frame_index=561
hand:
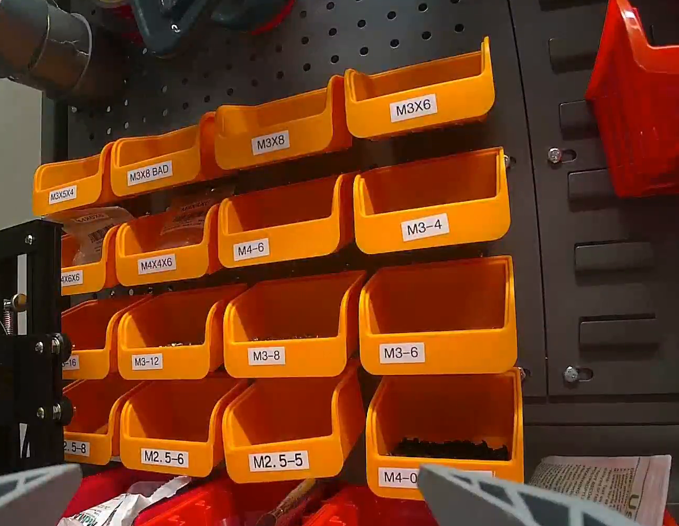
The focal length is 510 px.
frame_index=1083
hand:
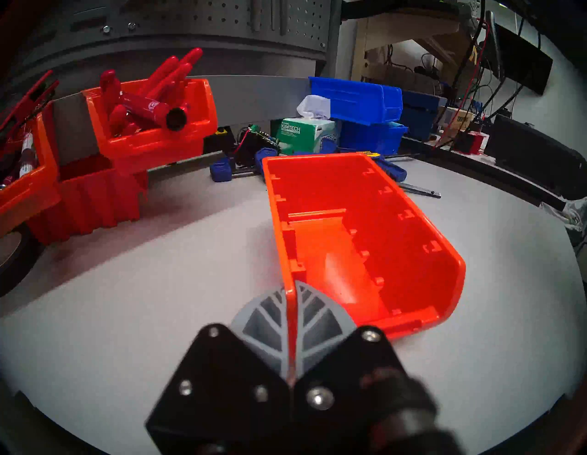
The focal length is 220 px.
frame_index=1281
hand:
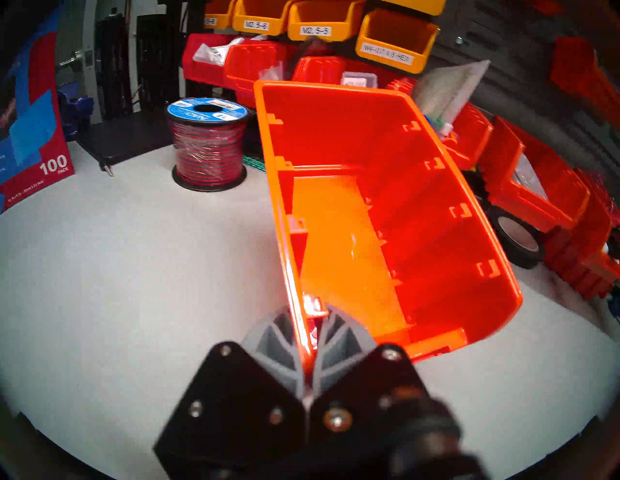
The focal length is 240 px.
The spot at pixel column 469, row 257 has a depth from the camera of 0.129 m.
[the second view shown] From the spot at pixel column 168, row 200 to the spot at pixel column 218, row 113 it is 0.167 m.
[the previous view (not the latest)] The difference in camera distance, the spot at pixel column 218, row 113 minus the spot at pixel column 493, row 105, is -1.045 m.
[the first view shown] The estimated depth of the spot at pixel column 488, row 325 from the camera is 0.369 m.
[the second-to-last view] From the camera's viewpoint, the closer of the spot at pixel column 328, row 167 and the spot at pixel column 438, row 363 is the spot at pixel column 438, row 363.
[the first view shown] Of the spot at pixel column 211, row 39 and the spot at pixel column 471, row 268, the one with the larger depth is the spot at pixel column 211, row 39.
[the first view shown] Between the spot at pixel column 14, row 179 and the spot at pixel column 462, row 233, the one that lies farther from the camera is the spot at pixel column 14, row 179.
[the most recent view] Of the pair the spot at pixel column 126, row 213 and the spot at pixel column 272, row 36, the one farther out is the spot at pixel column 272, row 36.
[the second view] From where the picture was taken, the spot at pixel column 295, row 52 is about 0.438 m away.
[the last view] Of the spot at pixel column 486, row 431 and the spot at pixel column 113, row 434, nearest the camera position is the spot at pixel column 113, row 434.
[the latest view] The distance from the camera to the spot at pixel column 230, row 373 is 0.067 m.
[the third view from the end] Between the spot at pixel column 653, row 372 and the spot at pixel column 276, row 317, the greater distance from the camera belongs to the spot at pixel column 276, row 317.
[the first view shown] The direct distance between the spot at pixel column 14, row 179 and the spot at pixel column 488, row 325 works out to 0.690 m.
